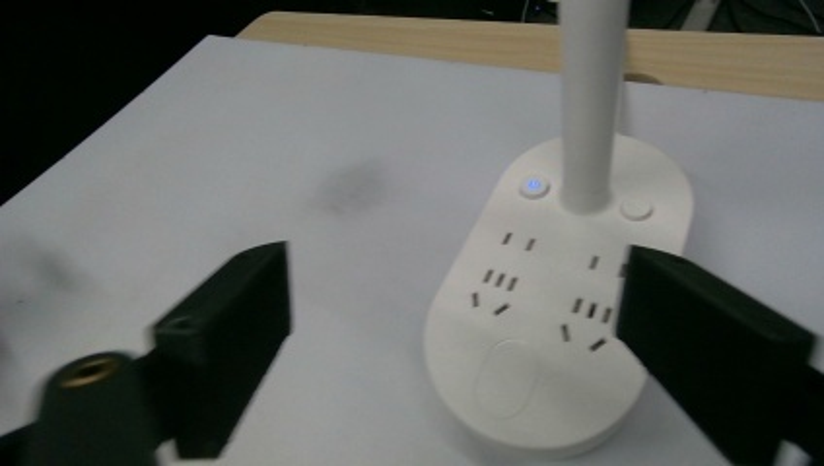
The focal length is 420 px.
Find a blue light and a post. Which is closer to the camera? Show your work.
Blue light: pixel (533, 183), depth ≈ 22.9 cm
Post: pixel (587, 96), depth ≈ 16.0 cm
Comparison: 16.0 < 22.9
Closer: post
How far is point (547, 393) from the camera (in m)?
0.169
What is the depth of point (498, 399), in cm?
17.4
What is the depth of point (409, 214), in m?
0.285
